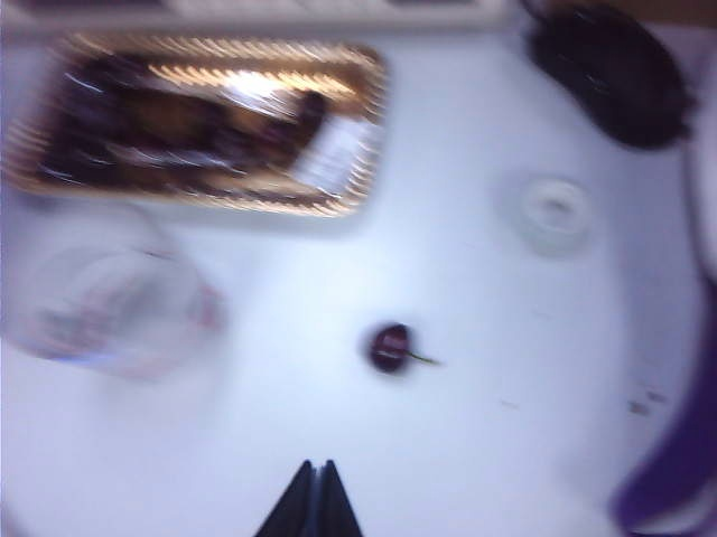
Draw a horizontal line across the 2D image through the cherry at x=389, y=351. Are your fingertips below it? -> yes
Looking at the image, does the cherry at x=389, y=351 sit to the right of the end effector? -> yes
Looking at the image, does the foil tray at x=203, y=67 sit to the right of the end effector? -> no
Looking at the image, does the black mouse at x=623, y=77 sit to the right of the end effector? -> yes
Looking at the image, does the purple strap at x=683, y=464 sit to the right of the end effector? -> yes
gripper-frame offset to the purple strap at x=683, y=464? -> right by 6.8 inches, then down by 5.7 inches, then forward by 4.5 inches
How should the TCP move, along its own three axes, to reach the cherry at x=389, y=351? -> right by 0.8 inches, then down by 4.1 inches, then forward by 6.0 inches
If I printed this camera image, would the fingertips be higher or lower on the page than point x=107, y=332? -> lower
